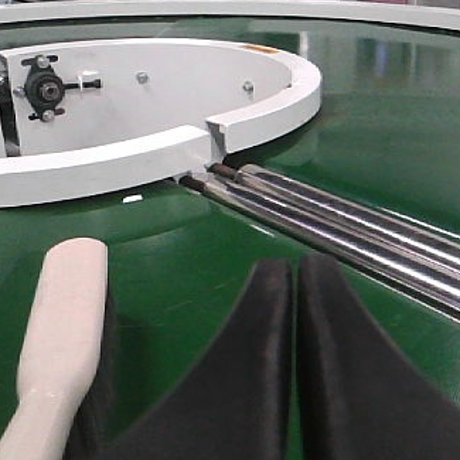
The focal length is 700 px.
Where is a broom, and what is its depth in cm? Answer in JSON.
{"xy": [61, 340], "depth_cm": 34.0}
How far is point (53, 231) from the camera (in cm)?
57.7
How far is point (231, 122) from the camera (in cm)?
72.1
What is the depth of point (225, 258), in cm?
53.2
